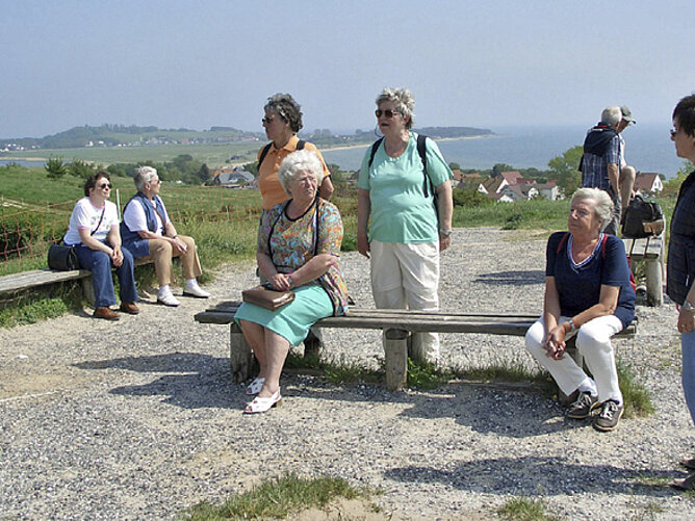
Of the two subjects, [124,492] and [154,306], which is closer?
[124,492]

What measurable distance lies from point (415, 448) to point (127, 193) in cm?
3488

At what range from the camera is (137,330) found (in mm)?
7241

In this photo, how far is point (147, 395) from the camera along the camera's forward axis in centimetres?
526

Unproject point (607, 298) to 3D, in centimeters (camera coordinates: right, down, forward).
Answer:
(156, 23, 434)

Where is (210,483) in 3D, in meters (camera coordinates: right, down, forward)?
(-0.72, 1.17, 3.78)

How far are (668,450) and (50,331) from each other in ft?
18.5

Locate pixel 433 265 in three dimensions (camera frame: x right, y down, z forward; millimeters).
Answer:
(624, 38, 5245)

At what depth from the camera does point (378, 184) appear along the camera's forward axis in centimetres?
518

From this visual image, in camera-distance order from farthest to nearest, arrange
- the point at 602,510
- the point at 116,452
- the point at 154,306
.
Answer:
the point at 154,306 → the point at 116,452 → the point at 602,510

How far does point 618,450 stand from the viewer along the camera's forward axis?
403 centimetres

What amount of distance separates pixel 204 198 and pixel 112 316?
1447 cm

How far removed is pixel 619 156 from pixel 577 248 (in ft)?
10.2

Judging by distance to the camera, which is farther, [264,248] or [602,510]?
[264,248]

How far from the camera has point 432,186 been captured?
5.24 meters

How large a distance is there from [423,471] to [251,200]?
14.9m

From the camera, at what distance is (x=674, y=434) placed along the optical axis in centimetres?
425

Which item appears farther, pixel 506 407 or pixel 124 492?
pixel 506 407

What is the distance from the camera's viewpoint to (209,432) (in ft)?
14.7

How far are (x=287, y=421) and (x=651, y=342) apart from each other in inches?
136

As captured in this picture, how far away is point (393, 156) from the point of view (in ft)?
17.1

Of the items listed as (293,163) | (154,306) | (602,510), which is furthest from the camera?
(154,306)

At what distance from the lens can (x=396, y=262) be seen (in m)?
5.27
